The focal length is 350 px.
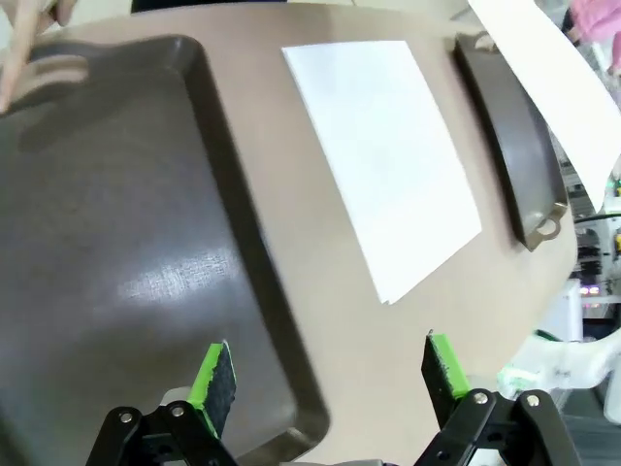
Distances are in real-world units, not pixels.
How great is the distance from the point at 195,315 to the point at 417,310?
255 mm

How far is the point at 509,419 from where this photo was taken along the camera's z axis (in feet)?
0.26

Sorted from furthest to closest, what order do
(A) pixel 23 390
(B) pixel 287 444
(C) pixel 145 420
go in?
(B) pixel 287 444
(A) pixel 23 390
(C) pixel 145 420

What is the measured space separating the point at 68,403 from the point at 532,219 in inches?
28.51

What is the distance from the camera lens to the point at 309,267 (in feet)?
1.07

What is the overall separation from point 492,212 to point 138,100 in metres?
0.50

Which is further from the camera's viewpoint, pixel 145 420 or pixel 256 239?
pixel 256 239

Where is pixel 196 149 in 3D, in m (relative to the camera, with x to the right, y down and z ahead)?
(-0.094, -0.073, 0.279)

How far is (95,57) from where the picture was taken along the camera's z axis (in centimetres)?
22.3

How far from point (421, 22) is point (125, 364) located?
59.7 centimetres

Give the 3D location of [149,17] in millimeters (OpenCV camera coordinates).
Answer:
(-154, -211, 268)

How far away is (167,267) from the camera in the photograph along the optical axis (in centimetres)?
25.8

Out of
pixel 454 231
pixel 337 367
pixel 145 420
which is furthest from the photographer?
pixel 454 231

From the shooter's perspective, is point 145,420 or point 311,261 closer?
point 145,420

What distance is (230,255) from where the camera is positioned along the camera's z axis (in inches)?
11.21

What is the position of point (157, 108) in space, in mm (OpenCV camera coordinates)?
(-128, -109, 266)

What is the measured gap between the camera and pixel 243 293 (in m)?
0.29

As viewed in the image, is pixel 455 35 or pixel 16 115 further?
pixel 455 35

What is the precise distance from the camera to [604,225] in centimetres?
154.5

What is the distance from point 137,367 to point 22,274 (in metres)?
0.12

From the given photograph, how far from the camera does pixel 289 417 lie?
0.30 meters

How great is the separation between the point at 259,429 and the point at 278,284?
136mm

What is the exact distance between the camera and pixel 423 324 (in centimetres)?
39.8
